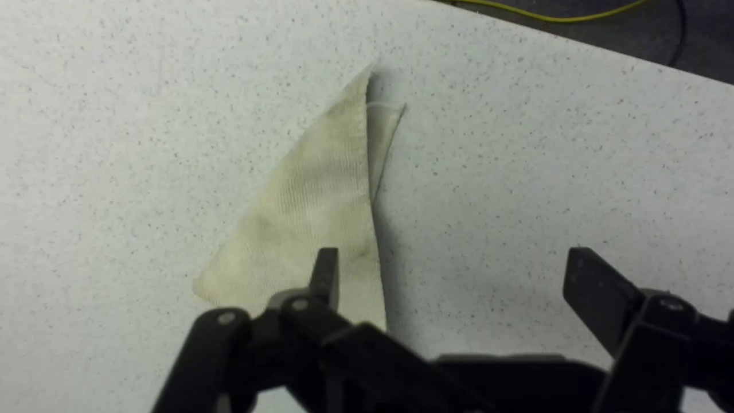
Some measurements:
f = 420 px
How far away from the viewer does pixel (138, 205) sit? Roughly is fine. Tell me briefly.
Pixel (138, 205) lies at roughly 31 cm from the camera.
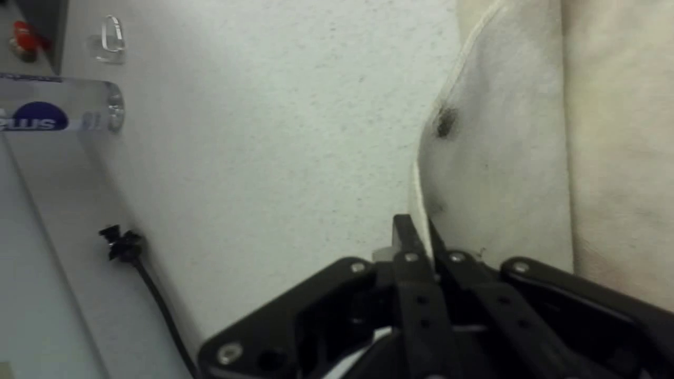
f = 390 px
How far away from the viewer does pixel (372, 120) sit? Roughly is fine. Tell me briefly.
Pixel (372, 120) lies at roughly 30 cm from the camera.
